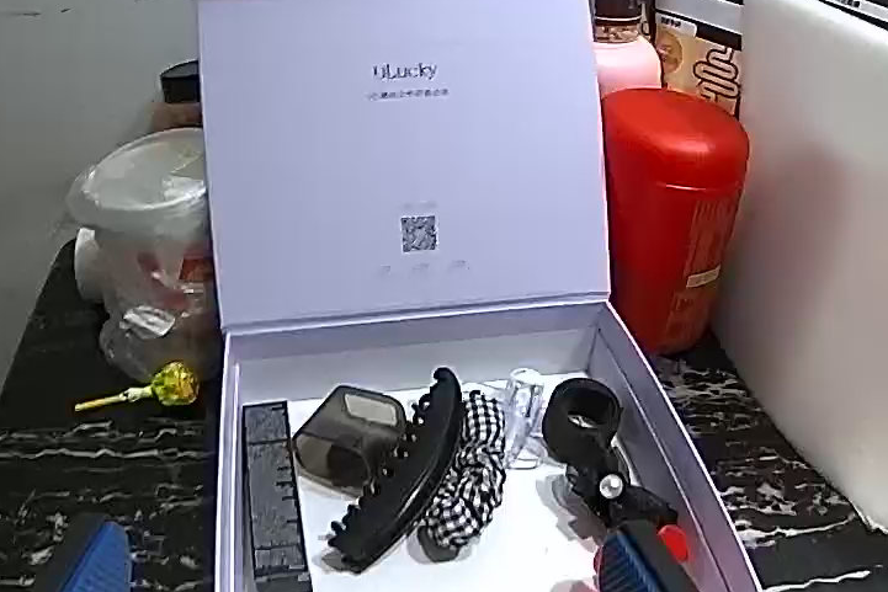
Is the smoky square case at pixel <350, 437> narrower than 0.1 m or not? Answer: Yep
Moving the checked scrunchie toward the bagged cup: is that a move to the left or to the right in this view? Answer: Left
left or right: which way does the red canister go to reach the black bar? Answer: Left
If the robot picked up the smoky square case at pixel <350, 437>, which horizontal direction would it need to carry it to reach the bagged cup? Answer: Left
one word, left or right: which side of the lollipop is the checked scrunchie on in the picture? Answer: Right
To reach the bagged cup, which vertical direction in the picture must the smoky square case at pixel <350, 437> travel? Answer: Up
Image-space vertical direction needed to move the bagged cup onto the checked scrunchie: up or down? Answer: Down
